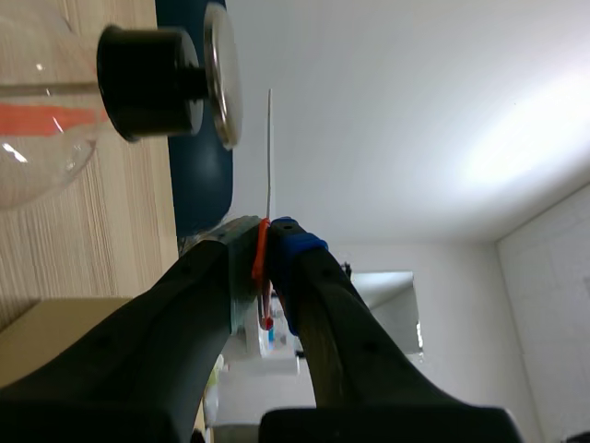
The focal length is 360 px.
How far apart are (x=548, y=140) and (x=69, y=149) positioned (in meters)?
1.883

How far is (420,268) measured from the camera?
271.0 centimetres

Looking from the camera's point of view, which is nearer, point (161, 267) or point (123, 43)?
point (123, 43)

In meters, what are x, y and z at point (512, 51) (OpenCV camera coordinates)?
(0.671, -0.534, 1.127)

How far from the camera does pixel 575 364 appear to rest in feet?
6.676

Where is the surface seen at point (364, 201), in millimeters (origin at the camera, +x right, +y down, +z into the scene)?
(371, -104, 2091)

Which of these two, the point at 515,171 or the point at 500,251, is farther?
the point at 500,251

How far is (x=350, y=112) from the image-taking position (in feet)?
4.562

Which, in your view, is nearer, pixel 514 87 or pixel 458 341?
pixel 514 87

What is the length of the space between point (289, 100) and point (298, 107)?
5.1 centimetres

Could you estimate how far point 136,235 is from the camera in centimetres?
40.5

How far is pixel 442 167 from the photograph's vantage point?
1758mm

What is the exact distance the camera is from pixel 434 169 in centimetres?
177.5

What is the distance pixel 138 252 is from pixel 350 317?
0.389 metres

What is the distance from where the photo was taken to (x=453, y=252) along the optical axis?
107.79 inches

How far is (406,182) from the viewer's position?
189.0 cm

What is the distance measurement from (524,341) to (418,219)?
1.145m

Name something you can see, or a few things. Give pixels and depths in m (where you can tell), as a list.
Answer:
- disc (269, 149)
- plate (222, 75): 0.114 m
